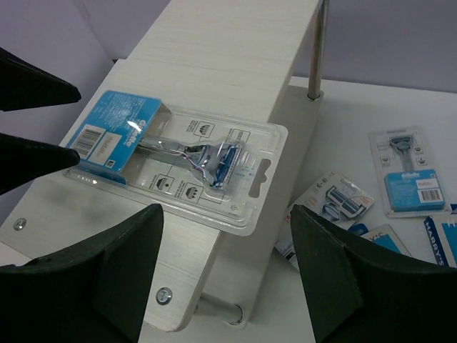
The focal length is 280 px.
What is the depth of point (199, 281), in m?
0.199
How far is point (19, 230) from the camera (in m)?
0.251
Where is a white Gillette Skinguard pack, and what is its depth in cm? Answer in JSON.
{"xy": [408, 178], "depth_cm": 51.8}
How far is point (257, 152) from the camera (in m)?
0.237
